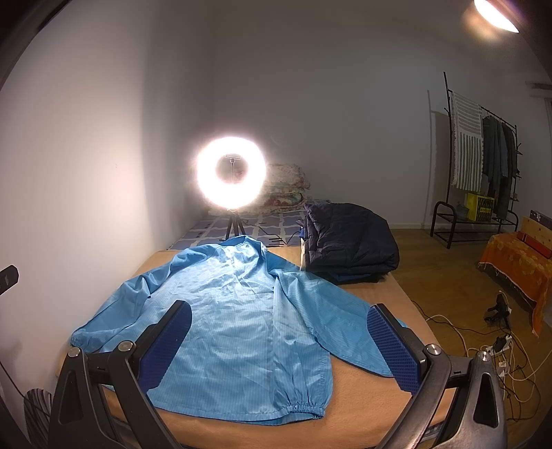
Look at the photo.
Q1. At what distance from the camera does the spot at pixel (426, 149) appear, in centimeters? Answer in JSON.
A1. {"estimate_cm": 165.0}

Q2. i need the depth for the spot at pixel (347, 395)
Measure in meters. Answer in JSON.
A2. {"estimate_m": 0.279}

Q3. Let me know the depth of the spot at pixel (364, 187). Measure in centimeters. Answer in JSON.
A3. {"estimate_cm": 188.7}

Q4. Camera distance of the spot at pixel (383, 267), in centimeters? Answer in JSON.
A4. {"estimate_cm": 57.1}

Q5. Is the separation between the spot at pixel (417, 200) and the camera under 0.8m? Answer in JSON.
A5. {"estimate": false}

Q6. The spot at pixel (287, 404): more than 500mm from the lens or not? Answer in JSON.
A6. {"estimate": false}

